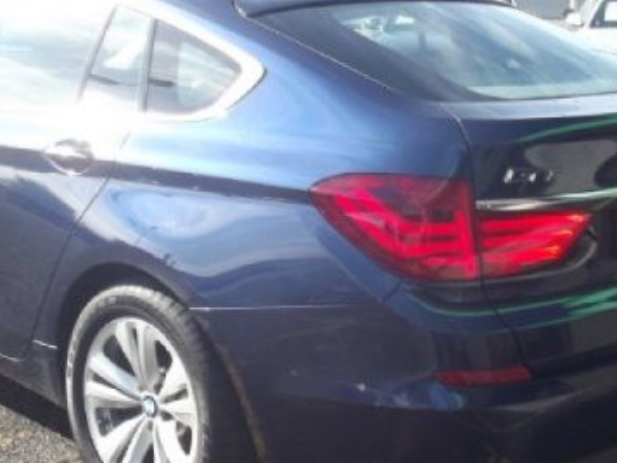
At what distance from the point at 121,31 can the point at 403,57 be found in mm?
946

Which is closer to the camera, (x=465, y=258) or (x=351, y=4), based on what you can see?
(x=465, y=258)

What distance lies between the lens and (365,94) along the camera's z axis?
2995 mm

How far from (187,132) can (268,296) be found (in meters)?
0.60

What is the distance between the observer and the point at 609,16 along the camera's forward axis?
1368cm

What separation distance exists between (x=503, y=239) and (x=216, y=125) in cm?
89

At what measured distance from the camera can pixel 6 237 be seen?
3.70 m

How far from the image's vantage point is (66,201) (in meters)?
3.46

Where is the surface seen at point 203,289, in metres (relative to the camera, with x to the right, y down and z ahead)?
(-0.28, 0.16, 3.03)

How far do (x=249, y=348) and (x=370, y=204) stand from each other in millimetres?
501

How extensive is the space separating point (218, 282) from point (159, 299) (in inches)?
9.1

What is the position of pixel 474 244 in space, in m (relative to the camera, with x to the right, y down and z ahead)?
(0.40, 0.03, 2.78)

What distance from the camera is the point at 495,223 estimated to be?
2.79 meters

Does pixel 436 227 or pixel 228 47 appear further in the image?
pixel 228 47

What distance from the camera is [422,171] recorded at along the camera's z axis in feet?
9.17

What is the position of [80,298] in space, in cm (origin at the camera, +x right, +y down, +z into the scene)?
(-71, 21, 348)

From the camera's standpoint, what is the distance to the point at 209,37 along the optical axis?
334cm

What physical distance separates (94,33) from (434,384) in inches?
67.4

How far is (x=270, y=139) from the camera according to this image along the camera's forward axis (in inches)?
120

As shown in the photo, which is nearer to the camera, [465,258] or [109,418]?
[465,258]

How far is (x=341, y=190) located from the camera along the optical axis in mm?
2853
